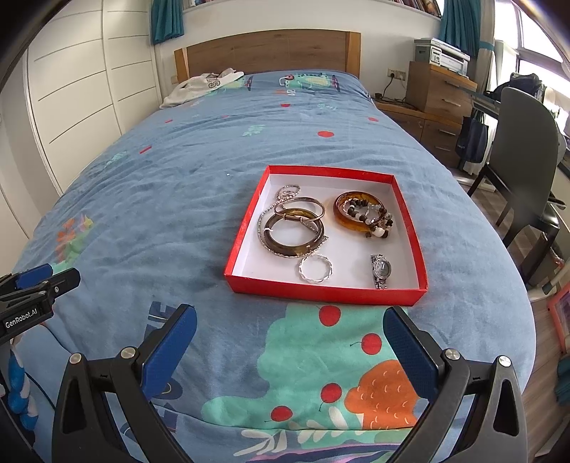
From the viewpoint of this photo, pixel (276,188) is 35 cm away.
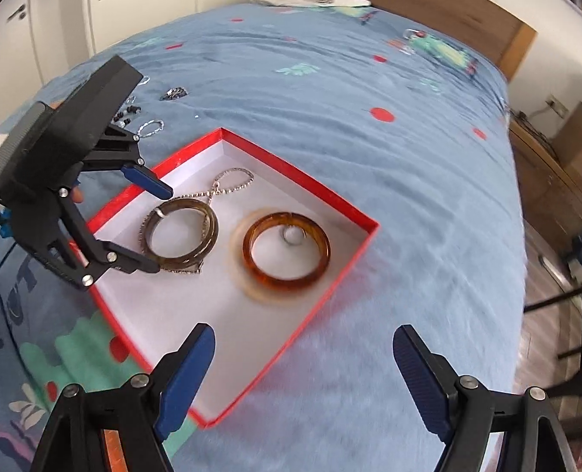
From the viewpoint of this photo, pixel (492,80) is 79 cm away.
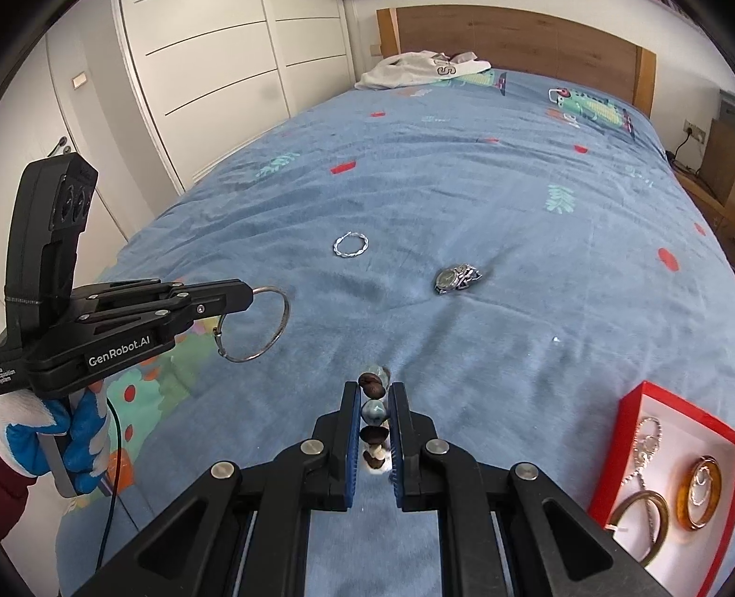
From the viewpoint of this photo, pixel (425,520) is 15 cm away.
